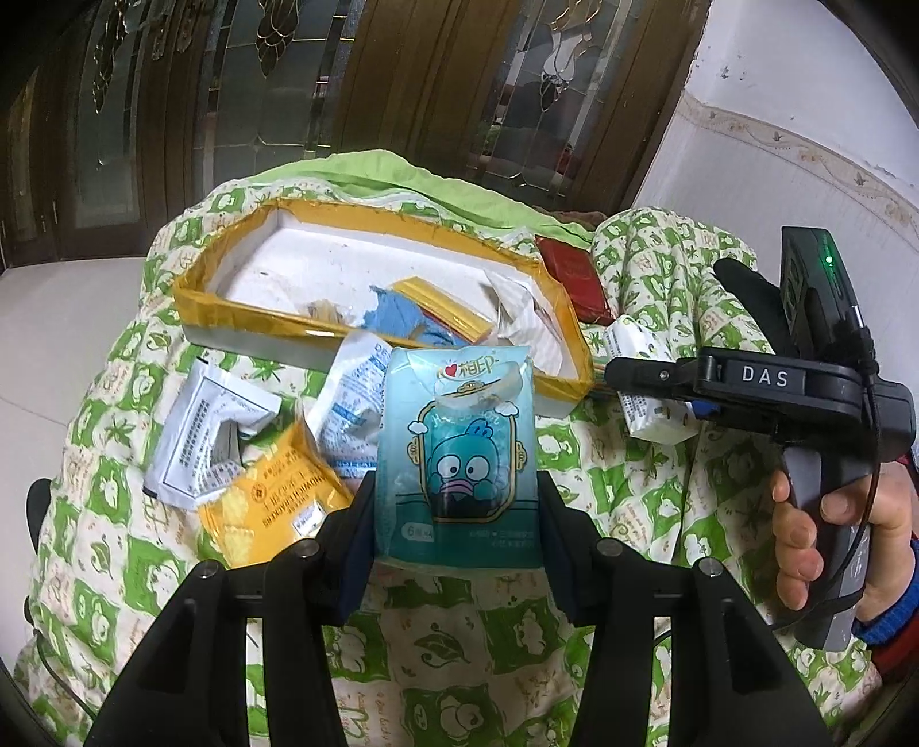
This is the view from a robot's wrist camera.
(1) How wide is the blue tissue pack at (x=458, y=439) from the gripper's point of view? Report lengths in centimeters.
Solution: 4.6 cm
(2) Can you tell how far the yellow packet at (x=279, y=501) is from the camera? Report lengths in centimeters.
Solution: 12.1 cm
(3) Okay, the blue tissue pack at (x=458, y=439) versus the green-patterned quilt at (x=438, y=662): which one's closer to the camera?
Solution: The blue tissue pack
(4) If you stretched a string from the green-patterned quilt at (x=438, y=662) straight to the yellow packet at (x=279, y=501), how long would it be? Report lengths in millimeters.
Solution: 101 mm
